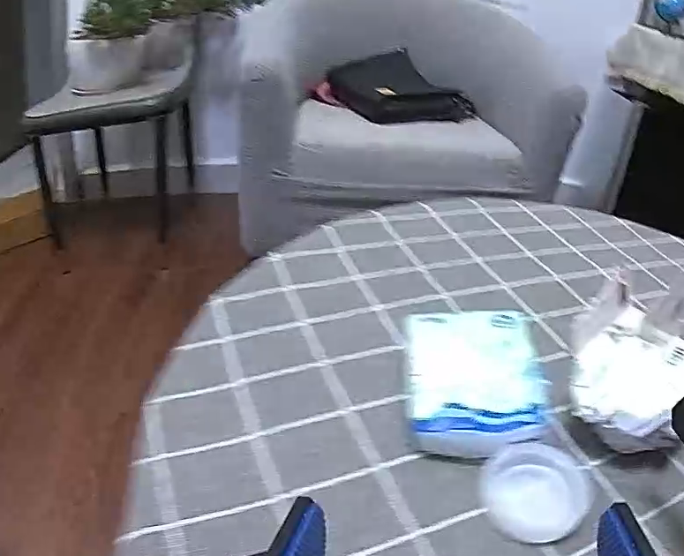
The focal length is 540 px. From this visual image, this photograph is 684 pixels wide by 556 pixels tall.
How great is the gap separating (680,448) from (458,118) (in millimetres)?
1145

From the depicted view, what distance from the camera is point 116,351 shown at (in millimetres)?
1064

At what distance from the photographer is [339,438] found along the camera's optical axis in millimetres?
208

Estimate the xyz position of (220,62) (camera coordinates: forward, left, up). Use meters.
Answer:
(1.541, 0.392, 0.659)

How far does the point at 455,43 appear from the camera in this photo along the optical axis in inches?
52.37

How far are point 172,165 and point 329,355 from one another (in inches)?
62.63

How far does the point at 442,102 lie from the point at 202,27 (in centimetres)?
76.2

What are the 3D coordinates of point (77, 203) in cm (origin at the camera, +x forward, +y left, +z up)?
(171.4, 92.4, 28.5)

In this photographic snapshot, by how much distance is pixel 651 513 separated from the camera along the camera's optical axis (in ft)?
0.56

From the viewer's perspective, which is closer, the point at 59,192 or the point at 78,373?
the point at 78,373

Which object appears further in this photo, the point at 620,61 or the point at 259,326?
the point at 620,61

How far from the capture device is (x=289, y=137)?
1.05 m

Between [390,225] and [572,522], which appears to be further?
[390,225]

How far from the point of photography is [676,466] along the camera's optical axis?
0.630ft

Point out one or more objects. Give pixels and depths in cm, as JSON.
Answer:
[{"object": "lid", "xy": [534, 493], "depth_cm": 18.0}]

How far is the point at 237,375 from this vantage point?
23.9cm

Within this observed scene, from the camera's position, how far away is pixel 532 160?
42.34 inches

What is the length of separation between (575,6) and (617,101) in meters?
0.34
